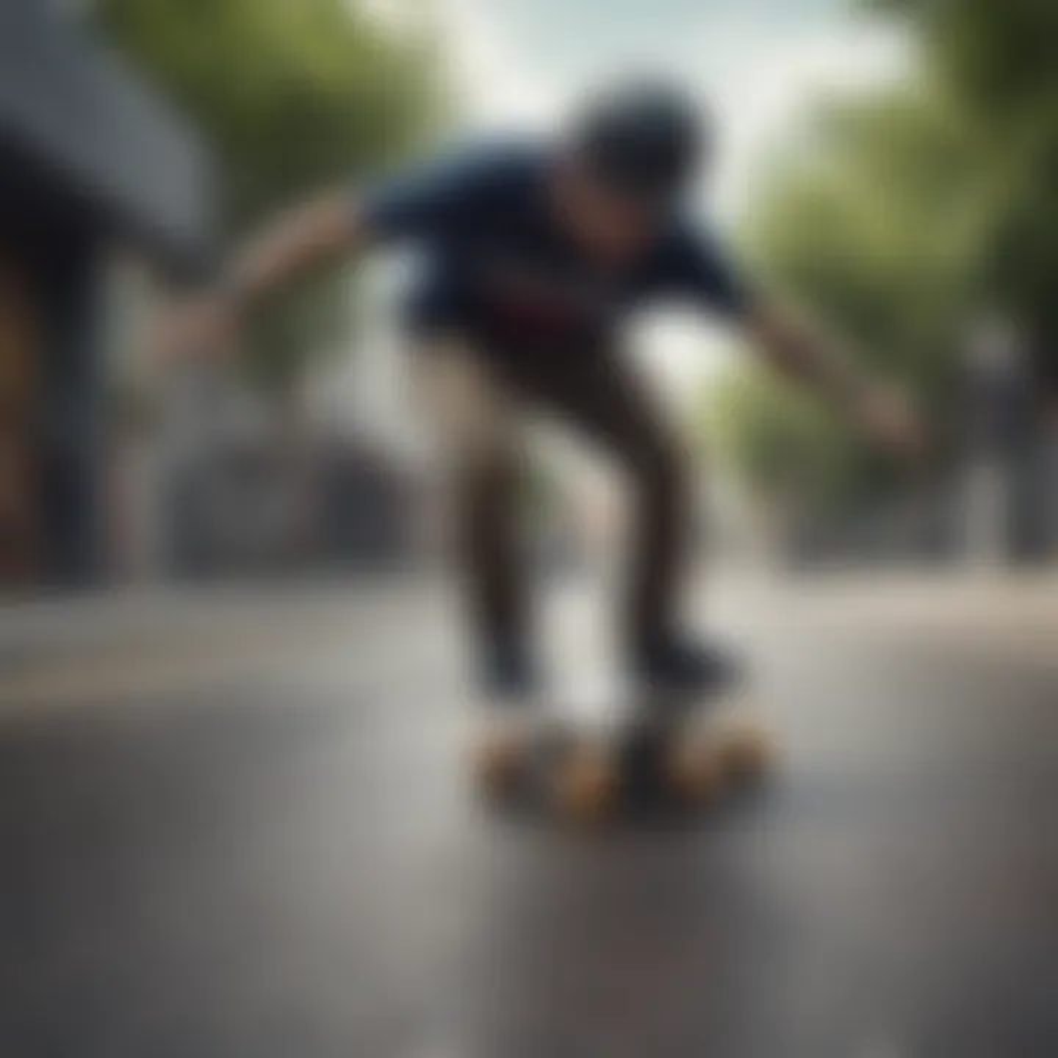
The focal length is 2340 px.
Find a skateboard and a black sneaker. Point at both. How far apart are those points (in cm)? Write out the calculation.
Skateboard: pixel (626, 758), depth ≈ 458.1 cm
Black sneaker: pixel (688, 667), depth ≈ 433.2 cm
Difference in the image plane ≈ 21.9 cm
Depth difference = 458.1 - 433.2 = 24.9 cm
Total distance = √(difference in the image plane² + depth difference²) = √(21.9² + 24.9²) = 33.2 cm
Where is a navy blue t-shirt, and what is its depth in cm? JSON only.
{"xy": [529, 254], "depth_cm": 409.6}
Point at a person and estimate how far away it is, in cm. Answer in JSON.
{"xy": [556, 341], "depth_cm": 411.8}
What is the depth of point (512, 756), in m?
4.507
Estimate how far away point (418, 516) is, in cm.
434.0
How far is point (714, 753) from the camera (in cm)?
459.1
